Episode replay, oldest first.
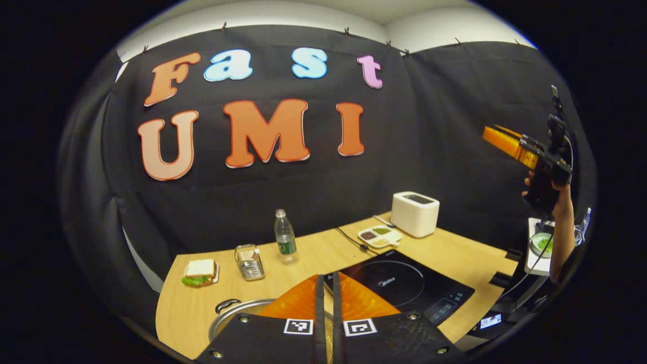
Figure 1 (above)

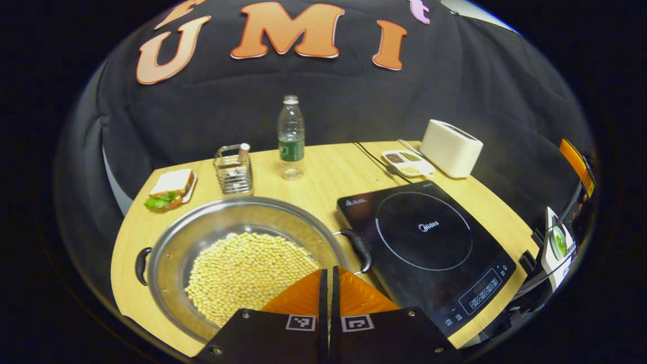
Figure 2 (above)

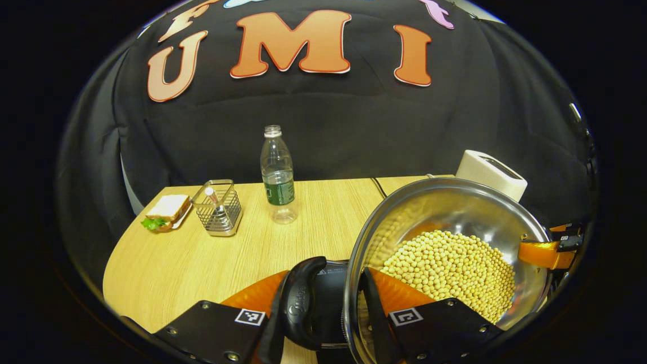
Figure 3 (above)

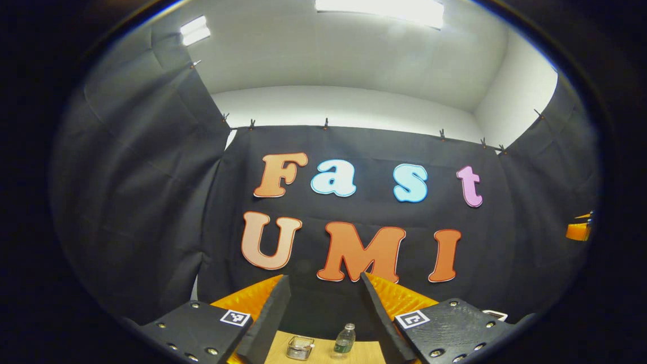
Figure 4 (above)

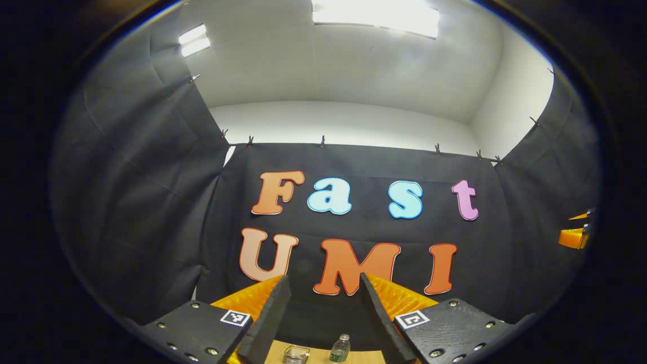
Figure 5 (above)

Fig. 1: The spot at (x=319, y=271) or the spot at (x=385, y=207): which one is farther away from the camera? the spot at (x=385, y=207)
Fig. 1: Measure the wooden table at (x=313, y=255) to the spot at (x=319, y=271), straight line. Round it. around 4 in
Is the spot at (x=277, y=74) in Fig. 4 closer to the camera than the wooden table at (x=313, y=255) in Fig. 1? no
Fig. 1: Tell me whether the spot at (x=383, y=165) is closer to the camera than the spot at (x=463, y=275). no
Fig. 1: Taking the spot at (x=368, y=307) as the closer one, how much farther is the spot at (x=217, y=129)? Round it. around 22 in
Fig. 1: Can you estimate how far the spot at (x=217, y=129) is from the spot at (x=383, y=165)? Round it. around 34 in
